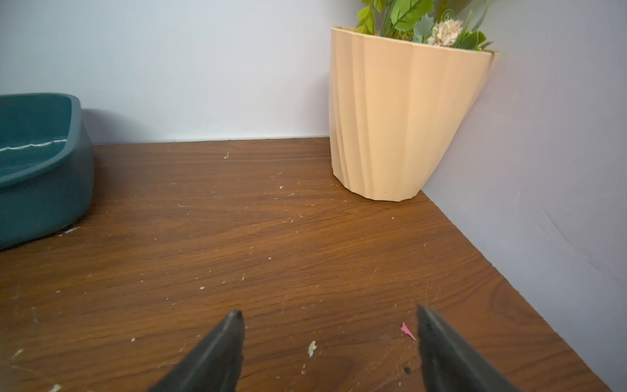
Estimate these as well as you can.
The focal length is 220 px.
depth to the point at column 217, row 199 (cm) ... 29
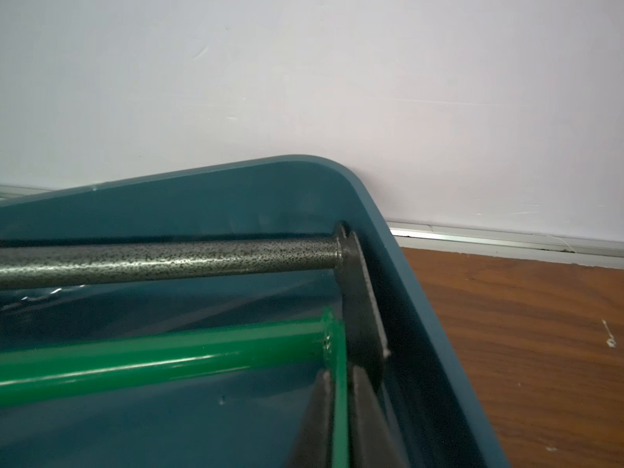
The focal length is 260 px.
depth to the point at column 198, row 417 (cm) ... 15
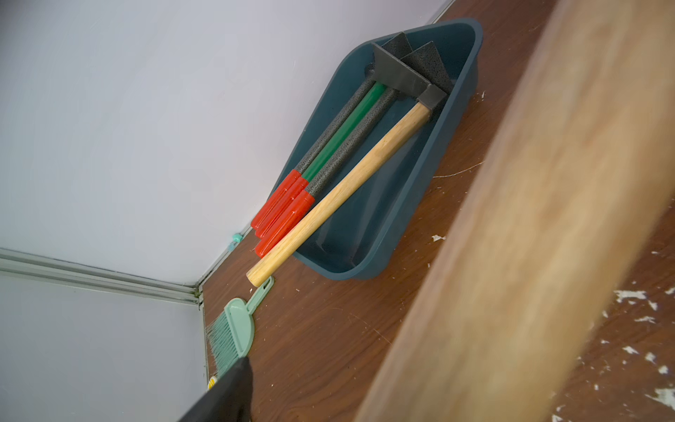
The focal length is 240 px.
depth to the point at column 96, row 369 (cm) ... 41
